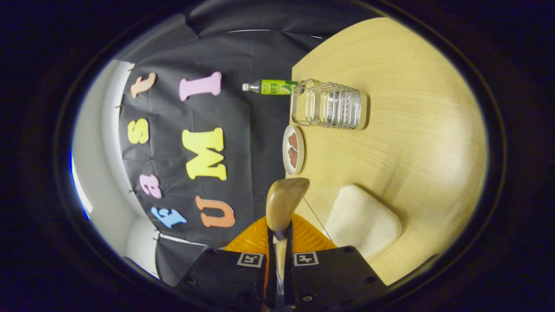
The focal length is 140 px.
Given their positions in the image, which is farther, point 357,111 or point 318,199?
point 318,199

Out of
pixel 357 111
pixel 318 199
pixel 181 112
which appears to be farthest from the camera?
pixel 181 112

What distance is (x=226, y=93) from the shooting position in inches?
25.37

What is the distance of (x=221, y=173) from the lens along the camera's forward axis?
0.804m

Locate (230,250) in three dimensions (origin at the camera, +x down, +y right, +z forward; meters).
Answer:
(0.069, -0.031, 0.070)

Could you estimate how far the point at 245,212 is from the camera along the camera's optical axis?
2.810 feet

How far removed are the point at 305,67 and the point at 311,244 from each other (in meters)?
0.614

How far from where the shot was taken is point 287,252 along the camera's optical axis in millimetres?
68

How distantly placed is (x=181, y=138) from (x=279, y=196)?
2.891 feet

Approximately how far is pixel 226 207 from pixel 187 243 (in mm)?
711

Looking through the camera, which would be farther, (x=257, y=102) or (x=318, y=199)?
(x=257, y=102)

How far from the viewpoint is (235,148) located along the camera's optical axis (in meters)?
0.778

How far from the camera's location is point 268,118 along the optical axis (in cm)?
74.7

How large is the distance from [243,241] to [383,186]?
0.229 meters

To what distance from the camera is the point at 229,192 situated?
829 millimetres

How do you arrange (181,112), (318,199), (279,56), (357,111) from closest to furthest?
(357,111) < (318,199) < (279,56) < (181,112)

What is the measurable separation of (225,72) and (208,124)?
0.361 metres

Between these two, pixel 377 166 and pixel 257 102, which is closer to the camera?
pixel 377 166

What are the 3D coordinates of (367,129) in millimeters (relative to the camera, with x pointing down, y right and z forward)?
(-66, 173, 222)

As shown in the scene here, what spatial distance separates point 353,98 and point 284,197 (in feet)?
0.650

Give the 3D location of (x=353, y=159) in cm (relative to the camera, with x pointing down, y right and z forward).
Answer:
(0.1, 16.6, 27.2)

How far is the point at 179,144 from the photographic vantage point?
72.0 centimetres

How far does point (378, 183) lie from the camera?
0.195 m
